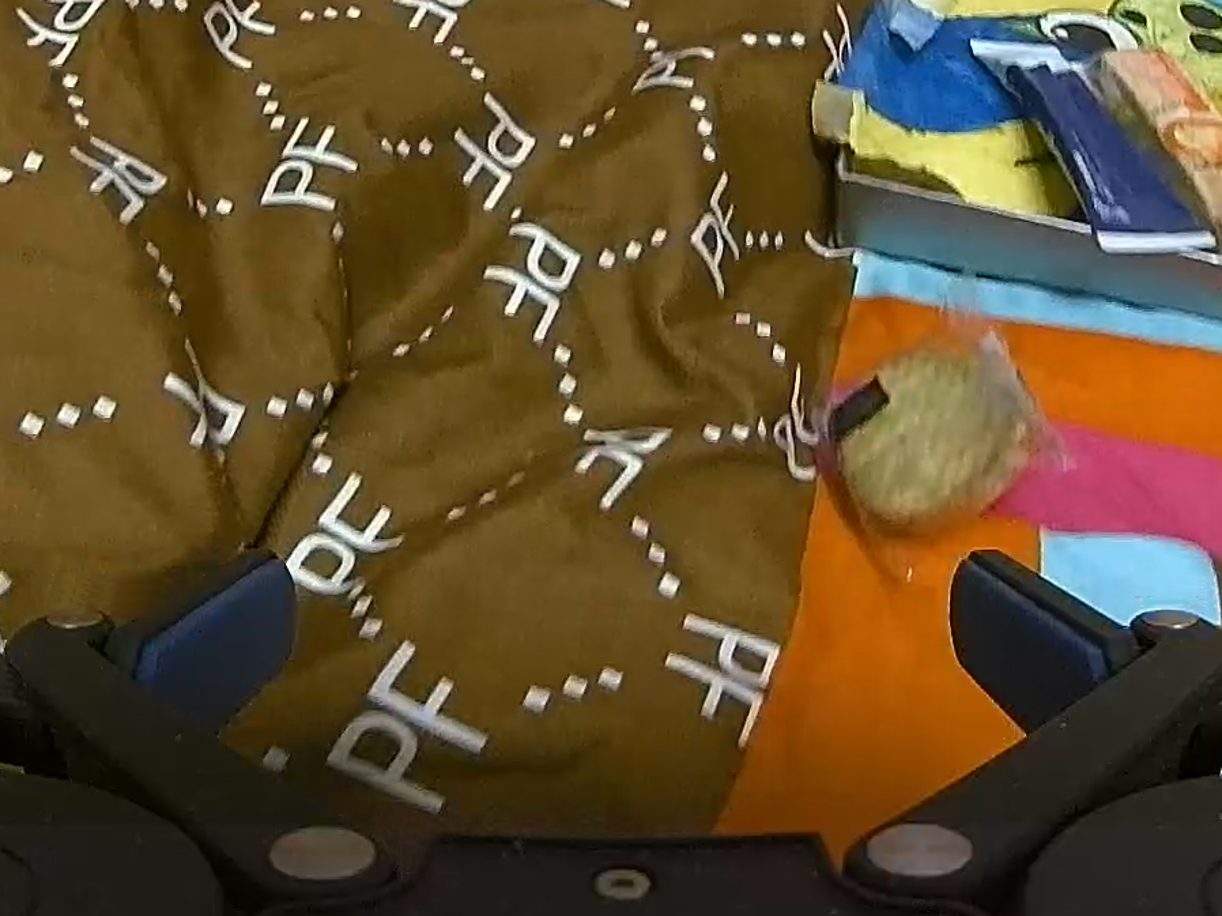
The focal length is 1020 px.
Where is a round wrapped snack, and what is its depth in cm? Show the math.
Pixel: (932, 447)
Endpoints: (838, 498), (1023, 375)
Span in the image = sqrt((1023 - 838)^2 + (498 - 375)^2) = 222 px
Actual span: about 6.4 cm
Depth = focal length * actual span / span in the image = 1020 * 6.4 / 222 = 29.4 cm
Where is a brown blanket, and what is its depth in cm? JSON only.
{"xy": [204, 140], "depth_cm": 30.0}
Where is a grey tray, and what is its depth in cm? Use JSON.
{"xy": [1157, 270], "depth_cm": 32.6}
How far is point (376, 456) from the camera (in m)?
0.264
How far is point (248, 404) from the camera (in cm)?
25.0
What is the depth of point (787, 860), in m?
0.060
